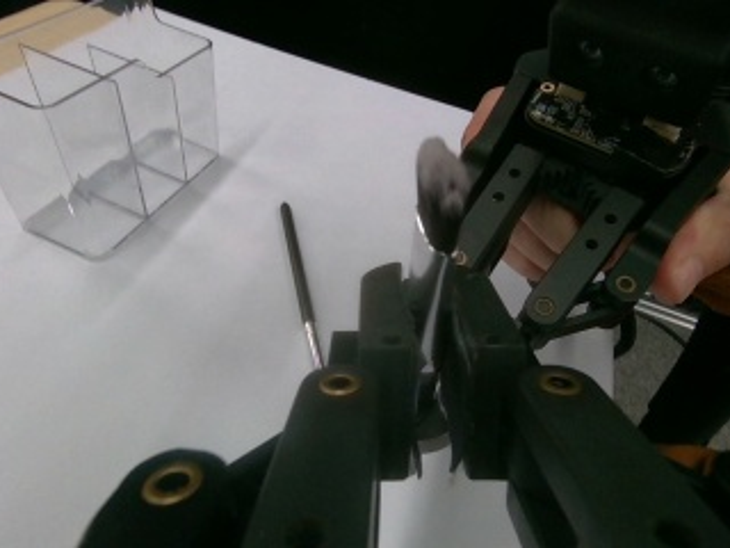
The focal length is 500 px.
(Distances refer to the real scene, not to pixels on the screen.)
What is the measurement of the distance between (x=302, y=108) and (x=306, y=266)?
180mm

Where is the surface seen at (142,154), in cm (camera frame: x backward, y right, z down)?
(-28.8, -12.9, -6.9)

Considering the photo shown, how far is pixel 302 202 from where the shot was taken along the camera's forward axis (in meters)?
0.353

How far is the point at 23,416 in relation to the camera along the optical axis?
22.8 cm

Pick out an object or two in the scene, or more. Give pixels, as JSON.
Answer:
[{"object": "clear plastic organiser", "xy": [83, 138]}, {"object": "grey bristle tuft", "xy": [441, 190]}]

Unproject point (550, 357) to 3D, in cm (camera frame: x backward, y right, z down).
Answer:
(-30.0, 11.4, 5.1)

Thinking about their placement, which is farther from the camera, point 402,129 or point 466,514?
point 402,129

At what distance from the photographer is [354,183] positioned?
0.376 metres

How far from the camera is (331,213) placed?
35.1cm

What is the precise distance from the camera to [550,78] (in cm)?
15.5

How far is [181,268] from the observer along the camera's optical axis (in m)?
0.298

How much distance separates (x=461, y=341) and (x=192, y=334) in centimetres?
22.2

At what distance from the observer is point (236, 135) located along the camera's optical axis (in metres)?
0.390

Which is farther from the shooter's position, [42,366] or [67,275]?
[67,275]

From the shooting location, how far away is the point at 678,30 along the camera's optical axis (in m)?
0.108

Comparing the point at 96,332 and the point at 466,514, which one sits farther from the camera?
the point at 96,332

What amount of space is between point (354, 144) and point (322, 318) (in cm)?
17.6

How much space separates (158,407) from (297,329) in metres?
0.082
